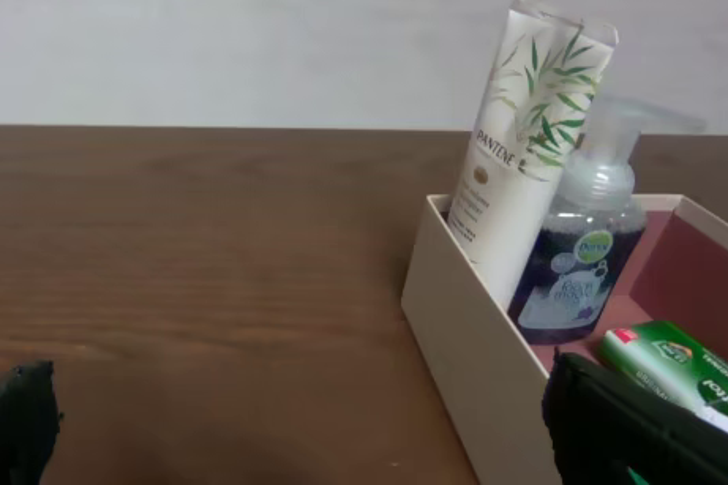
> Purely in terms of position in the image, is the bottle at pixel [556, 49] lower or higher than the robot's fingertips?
higher
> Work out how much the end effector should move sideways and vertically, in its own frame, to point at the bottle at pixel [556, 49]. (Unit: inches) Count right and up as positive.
4.7, 1.3
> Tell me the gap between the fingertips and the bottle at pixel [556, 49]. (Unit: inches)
8.2
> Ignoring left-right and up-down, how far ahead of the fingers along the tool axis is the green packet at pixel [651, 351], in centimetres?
16.5
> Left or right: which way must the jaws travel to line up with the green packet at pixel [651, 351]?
right
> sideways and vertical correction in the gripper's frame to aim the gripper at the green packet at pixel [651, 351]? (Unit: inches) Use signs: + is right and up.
8.6, -5.7
